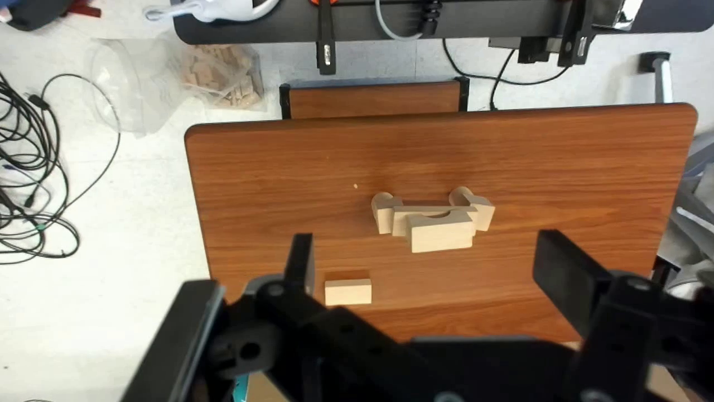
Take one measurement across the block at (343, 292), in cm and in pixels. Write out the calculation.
True size ≈ 6.3 cm
Edges: (324, 293), (371, 291)
Size in pixels = √((371 - 324)² + (293 - 291)²) = 47 px
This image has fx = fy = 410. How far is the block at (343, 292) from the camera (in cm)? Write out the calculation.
Distance from the camera = focal length × true size / size in pixels = 410 × 6.3 / 47 = 55.0 cm
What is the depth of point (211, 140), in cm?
47.2
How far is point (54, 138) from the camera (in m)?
1.201
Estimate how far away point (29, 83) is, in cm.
113.6
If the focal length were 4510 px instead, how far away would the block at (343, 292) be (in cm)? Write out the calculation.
Distance from the camera = focal length × true size / size in pixels = 4510 × 6.3 / 47 = 604.5 cm
